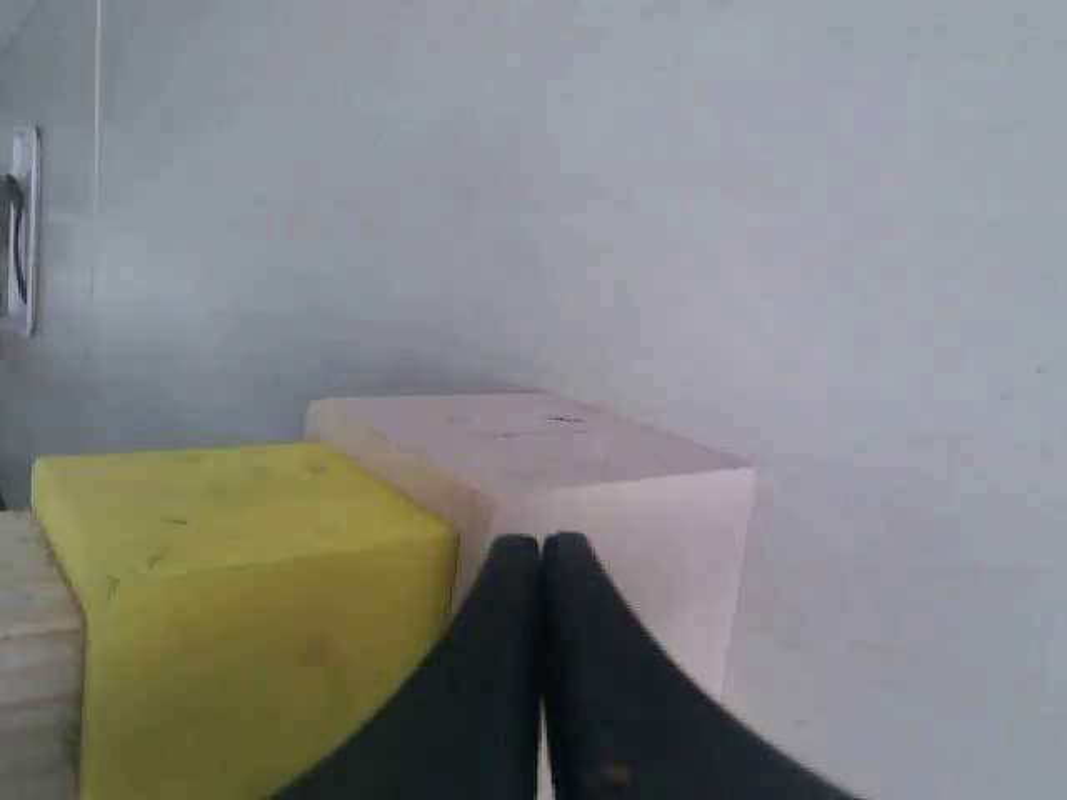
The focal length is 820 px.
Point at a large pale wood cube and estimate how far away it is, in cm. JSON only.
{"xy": [539, 465], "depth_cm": 17.4}
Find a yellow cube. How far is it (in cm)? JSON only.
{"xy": [264, 590], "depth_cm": 13.2}
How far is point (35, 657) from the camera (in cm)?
12.0
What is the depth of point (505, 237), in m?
0.277
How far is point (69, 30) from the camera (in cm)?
85.9
